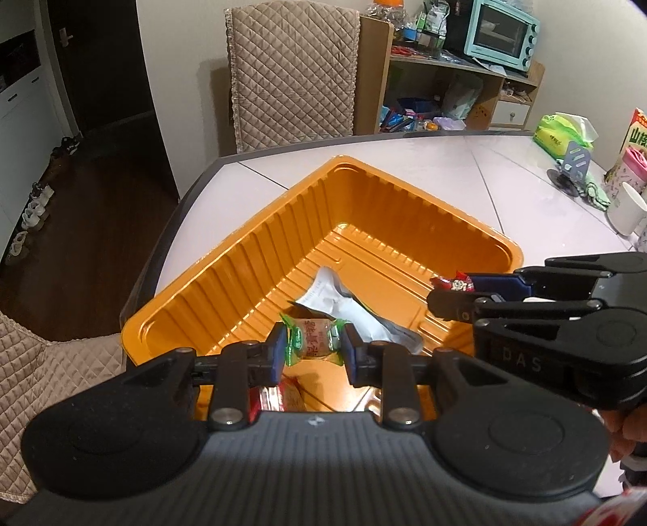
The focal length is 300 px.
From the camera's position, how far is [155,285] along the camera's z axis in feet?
0.903

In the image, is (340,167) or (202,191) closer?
(340,167)

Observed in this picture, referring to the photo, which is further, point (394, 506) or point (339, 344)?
point (339, 344)

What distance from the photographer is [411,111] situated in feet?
3.491

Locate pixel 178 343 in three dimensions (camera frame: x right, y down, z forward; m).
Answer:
(-0.105, 0.066, 0.205)

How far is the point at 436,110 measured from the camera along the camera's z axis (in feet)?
3.908

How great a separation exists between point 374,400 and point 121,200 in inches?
68.89

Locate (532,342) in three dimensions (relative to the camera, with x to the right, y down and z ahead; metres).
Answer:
(0.079, 0.032, 0.085)

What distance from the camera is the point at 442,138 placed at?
0.503 m

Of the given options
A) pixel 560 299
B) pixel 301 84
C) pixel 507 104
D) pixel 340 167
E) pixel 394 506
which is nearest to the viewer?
pixel 394 506

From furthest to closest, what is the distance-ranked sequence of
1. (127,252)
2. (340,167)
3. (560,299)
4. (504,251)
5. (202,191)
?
(127,252) > (202,191) > (340,167) > (504,251) > (560,299)

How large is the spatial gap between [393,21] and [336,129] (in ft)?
1.599

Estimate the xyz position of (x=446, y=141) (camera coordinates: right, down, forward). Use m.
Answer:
(0.242, -0.212, 0.495)

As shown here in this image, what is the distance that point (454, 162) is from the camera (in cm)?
44.9

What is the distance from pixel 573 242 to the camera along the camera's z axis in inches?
13.72

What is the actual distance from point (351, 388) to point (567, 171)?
55.7cm

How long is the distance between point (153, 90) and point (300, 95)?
0.597 meters

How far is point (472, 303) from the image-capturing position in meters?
0.147

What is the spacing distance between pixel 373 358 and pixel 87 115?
3.111 m

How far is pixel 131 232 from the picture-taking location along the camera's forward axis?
1.302m

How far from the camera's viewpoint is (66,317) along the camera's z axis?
3.216 ft

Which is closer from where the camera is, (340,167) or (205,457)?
(205,457)

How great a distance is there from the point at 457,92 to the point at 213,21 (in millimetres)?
1070
